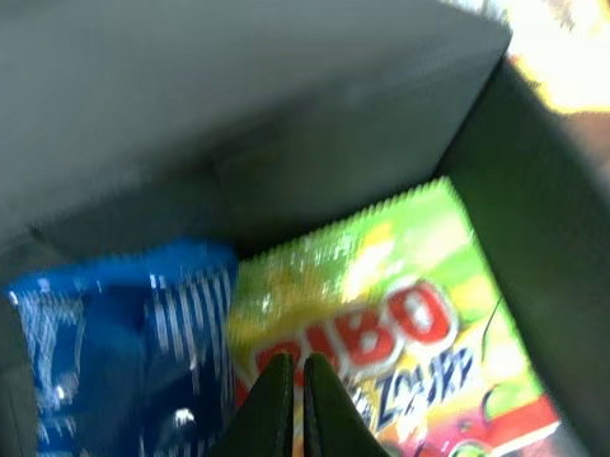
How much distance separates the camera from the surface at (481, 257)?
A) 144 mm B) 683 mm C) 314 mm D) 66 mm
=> A)
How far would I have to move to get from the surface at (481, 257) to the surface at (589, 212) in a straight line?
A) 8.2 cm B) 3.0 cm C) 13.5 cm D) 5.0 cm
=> D)
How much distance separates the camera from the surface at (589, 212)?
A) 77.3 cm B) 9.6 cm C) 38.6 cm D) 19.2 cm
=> B)
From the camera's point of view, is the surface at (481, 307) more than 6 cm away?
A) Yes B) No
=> A)
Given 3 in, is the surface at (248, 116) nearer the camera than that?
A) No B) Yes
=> A)
